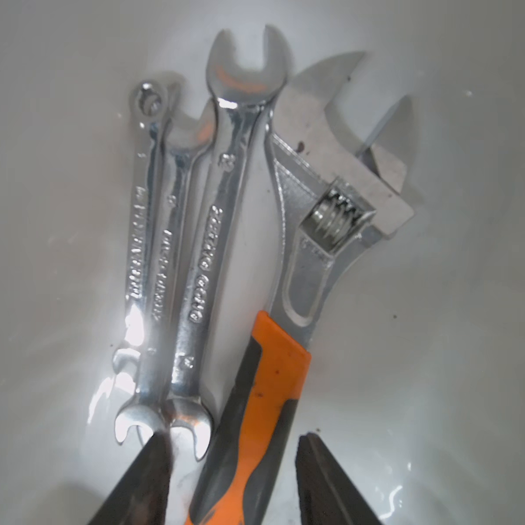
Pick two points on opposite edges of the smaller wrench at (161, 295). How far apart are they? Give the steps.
True span ≈ 12.1 cm
Opposite edges: (139, 436), (190, 118)
Span in the image = sqrt((190 - 139)^2 + (436 - 118)^2) = 322 px
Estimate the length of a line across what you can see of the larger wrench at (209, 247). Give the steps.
True span ≈ 13.0 cm
Opposite edges: (172, 425), (246, 71)
Span in the image = sqrt((246 - 172)^2 + (425 - 71)^2) = 362 px
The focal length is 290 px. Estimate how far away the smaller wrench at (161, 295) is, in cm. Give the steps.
Depth = focal length * true span / span in the image = 290 * 12.1 / 322 = 10.9 cm
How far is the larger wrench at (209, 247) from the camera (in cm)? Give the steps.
Depth = focal length * true span / span in the image = 290 * 13.0 / 362 = 10.4 cm
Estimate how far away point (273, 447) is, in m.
0.123
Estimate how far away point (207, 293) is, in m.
0.114
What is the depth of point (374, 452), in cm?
12.5
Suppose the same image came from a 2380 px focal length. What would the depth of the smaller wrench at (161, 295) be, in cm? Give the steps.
Depth = focal length * true span / span in the image = 2380 * 12.1 / 322 = 89.4 cm
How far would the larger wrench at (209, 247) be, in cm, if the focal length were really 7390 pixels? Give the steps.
Depth = focal length * true span / span in the image = 7390 * 13.0 / 362 = 265.4 cm
